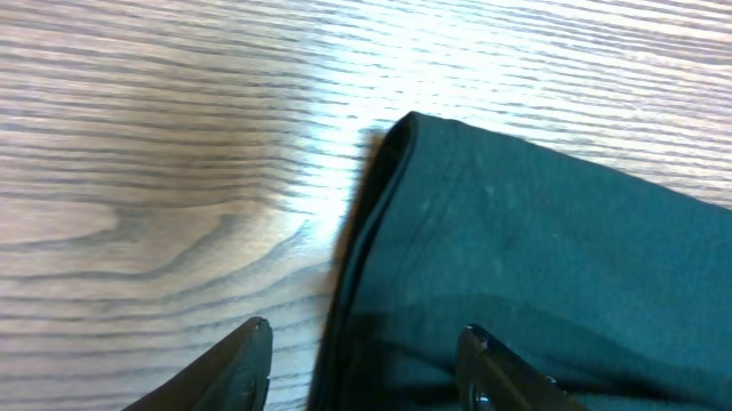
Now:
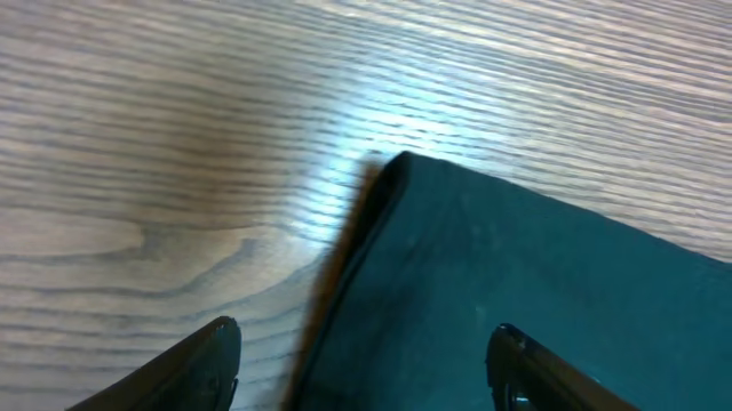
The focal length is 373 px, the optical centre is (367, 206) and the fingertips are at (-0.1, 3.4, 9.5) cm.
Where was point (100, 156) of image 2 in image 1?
[65, 138]
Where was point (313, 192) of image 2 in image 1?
[290, 162]
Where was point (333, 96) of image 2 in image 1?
[302, 60]
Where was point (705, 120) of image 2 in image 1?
[698, 63]
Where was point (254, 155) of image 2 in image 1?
[225, 127]
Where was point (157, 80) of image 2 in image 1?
[116, 54]
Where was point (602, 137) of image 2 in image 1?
[590, 88]
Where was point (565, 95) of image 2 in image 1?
[548, 45]
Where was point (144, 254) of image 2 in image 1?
[120, 235]
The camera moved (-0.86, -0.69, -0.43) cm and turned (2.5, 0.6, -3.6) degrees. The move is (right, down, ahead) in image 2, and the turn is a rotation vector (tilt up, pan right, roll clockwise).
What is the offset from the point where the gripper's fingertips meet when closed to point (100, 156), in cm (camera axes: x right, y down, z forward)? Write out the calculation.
In image 1: (65, 138)
Lens distortion: small
Corrected for the turn = (65, 138) rotated by (-2.5, -0.6, 3.6) degrees = (65, 135)
Parallax in x = 65 - 100 = -35 px
Pixels from centre = 65 - 367 = -302 px
Depth = (focal length * move right - pixels from centre * move ahead) / parallax = (373 * (-0.86) - (-302) * (-0.43)) / (-35) = (-320.78 - 129.86) / (-35) = -450.64 / (-35) = 12.9 cm
Right of the camera ≈ -9.4 cm
Down from the camera ≈ -1.7 cm
Offset = (right, down, depth) - fingertips = (-9.4, -1.7, 12.9) - (-0.1, 3.4, 9.5) = (-9.3, -5.1, 3.4) cm
Would the fingertips close on that exact spot? no
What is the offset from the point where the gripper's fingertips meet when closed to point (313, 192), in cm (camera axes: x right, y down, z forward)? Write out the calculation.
In image 1: (290, 162)
Lens distortion: small
Corrected for the turn = (290, 162) rotated by (-2.5, -0.6, 3.6) degrees = (289, 173)
Parallax in x = 289 - 313 = -24 px
Pixels from centre = 289 - 367 = -78 px
Depth = (focal length * move right - pixels from centre * move ahead) / parallax = (373 * (-0.86) - (-78) * (-0.43)) / (-24) = (-320.78 - 33.54) / (-24) = -354.32 / (-24) = 14.8 cm
Right of the camera = (x - centre x) * depth / focal length = (313 - 367) * 14.8 / 373 = -2.1 cm
Down from the camera = (y - centre y) * depth / focal length = (192 - 206) * 14.8 / 373 = -0.6 cm
Offset = (right, down, depth) - fingertips = (-2.1, -0.6, 14.8) - (-0.1, 3.4, 9.5) = (-2.0, -4.0, 5.3) cm
Would the fingertips close on that exact spot? no
